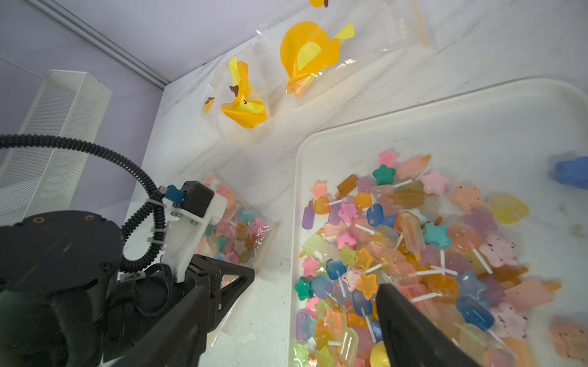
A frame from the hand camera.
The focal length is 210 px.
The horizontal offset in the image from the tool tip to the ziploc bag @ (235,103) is 9.6 centimetres to the left.
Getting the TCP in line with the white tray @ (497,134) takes 19.6 centimetres to the right and 3.6 centimetres up.
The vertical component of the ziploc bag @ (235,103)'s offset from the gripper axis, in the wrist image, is 3.7 centimetres up.
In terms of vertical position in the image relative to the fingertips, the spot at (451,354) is further down.
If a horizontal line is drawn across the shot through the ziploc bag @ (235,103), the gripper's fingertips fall below it.
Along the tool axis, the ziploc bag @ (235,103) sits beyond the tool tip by 31.0 centimetres.
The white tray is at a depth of 19.5 centimetres.
